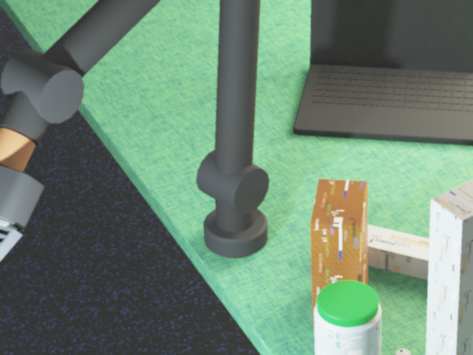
Now find how far the laptop @ 389,71 is from the box @ 338,234.
Options: 0.7 meters | 0.3 meters | 1.4 meters
Answer: 0.7 meters
which of the laptop @ 389,71 and the jar @ 347,319 does the camera see from farther away
Options: the laptop | the jar
Answer: the laptop
Is the box @ 338,234 located more distant from the camera compared to the point at 374,93?
Options: Yes | No
Answer: No
Given the point at 64,24 and the point at 454,292, return the one farther from the camera.
Options: the point at 64,24 | the point at 454,292
Answer: the point at 64,24
What is the distance between the camera and the point at 2,247?
Options: 1.0 meters | 1.8 meters | 0.6 meters
Answer: 1.8 meters
what is distance of the point at 233,64 to the camera
Options: 4.3 meters | 2.0 meters
Answer: 2.0 meters
In the actual world, the point at 344,122 is how far from the jar @ 347,319? No need to be exact.
Answer: 0.6 meters
What's the as-the-crow-flies distance from the point at 454,292 to the point at 64,24?
Options: 1.2 meters | 2.4 meters | 0.6 meters | 4.8 meters
Answer: 1.2 meters
